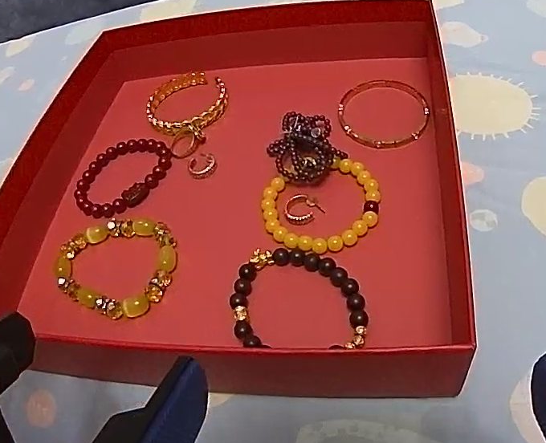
Q1. Guess how far the spot at (226, 2) is from the lens. Tell me briefly.
A1. The spot at (226, 2) lies at roughly 44.0 cm from the camera.

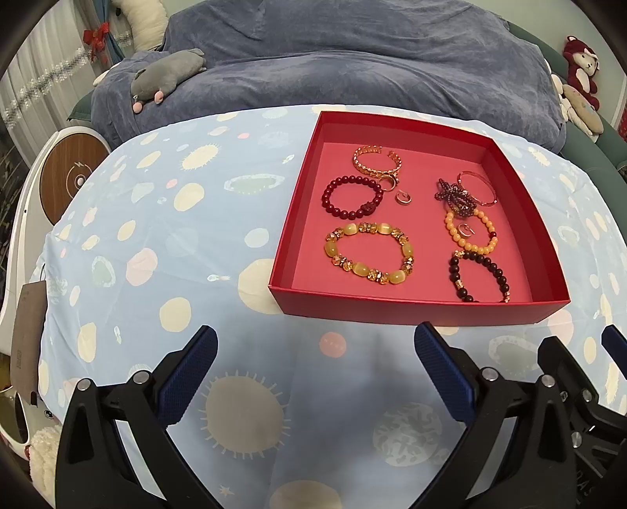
Q2. Guess how far the spot at (430, 190) is from the lens. Tell me briefly.
A2. The spot at (430, 190) lies at roughly 24.5 cm from the camera.

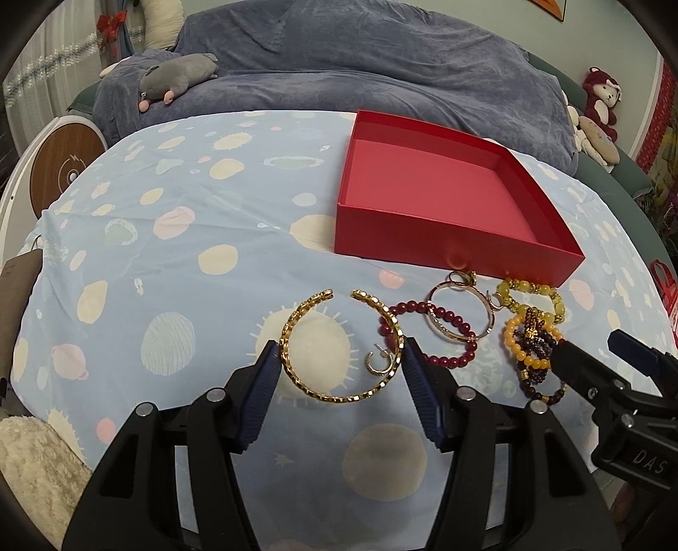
Q3. Guess how far the spot at (122, 273) is from the lens. Tell me briefly.
A3. The spot at (122, 273) lies at roughly 17.8 cm from the camera.

